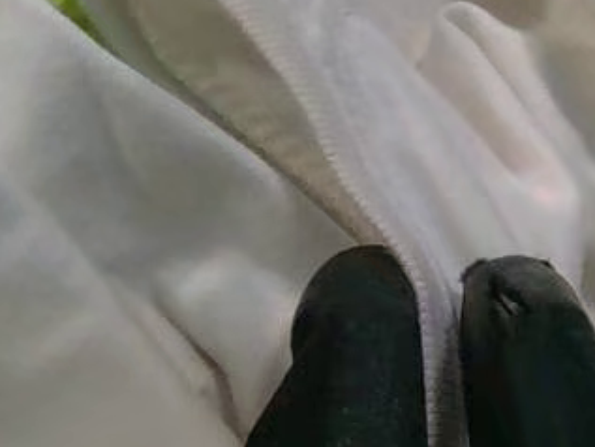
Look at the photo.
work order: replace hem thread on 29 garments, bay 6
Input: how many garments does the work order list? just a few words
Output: 29 garments
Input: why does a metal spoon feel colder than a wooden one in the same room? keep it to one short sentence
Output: metal carries heat away from your hand faster than wood does.
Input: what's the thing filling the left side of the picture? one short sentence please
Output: it's a piece of white fabric.
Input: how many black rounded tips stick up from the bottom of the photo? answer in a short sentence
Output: there are two of them.
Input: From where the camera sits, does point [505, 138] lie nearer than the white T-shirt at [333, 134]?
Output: nope
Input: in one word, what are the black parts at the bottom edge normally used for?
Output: gripping
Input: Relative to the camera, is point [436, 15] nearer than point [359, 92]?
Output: nope
